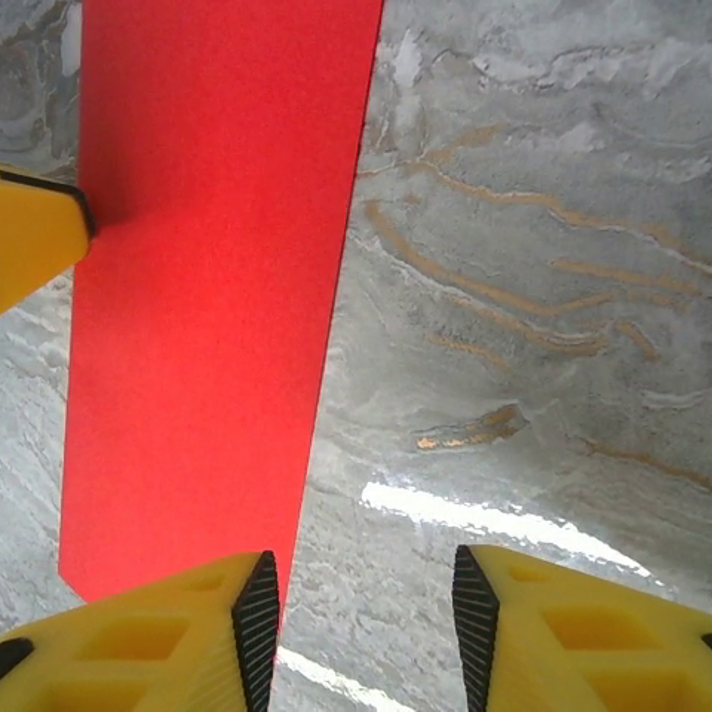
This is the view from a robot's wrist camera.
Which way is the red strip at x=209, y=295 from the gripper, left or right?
left

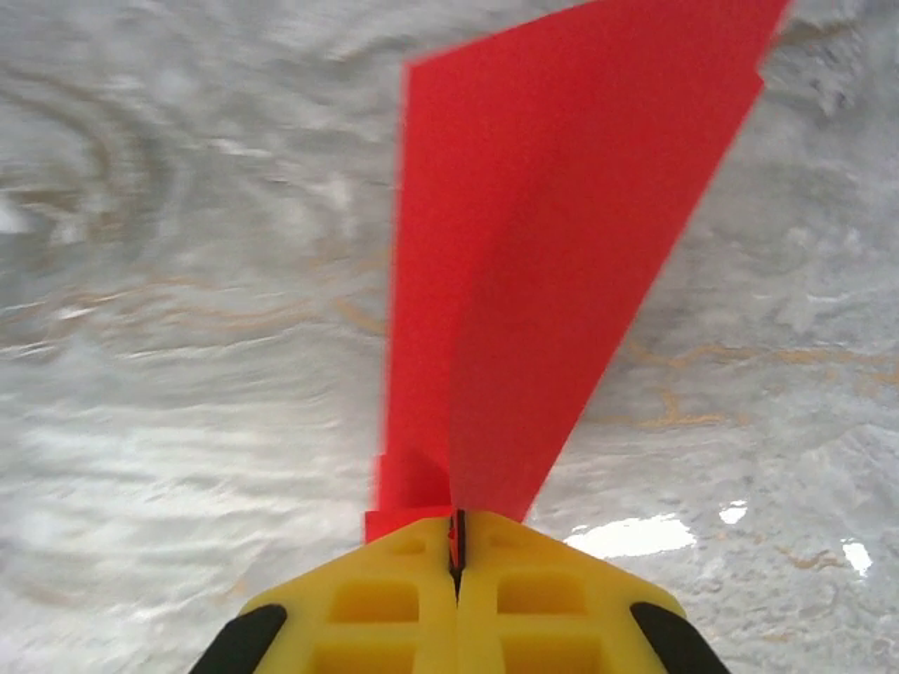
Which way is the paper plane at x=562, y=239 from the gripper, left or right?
right

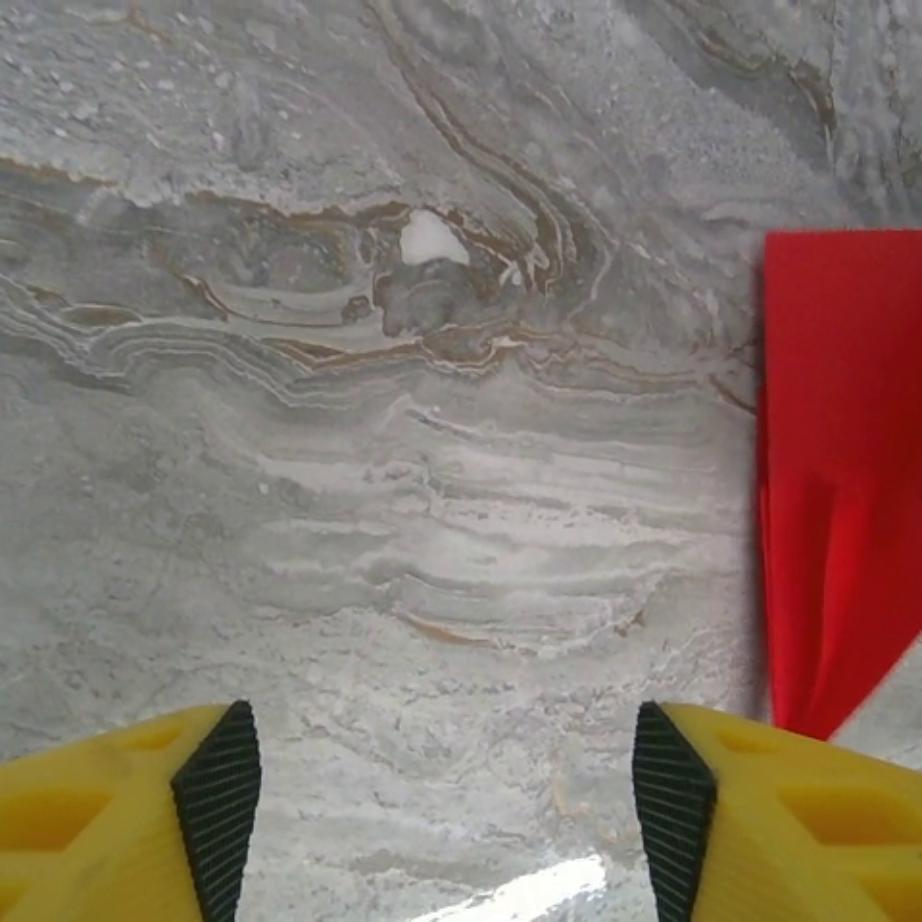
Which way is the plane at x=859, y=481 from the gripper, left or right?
right

